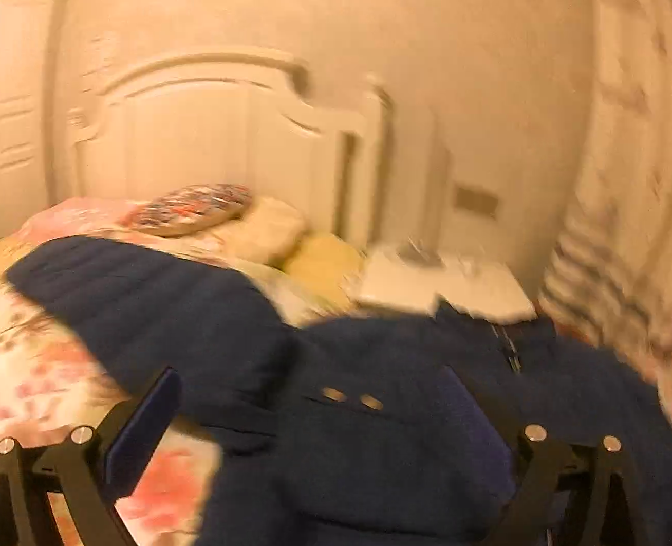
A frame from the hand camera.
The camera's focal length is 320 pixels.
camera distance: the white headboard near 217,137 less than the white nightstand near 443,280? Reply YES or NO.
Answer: NO.
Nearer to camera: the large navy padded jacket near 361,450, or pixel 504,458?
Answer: Pixel 504,458.
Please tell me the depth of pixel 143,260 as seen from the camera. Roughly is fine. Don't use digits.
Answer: Thirty-three centimetres.
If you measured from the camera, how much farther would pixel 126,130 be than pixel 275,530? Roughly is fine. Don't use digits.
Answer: Ninety-two centimetres.
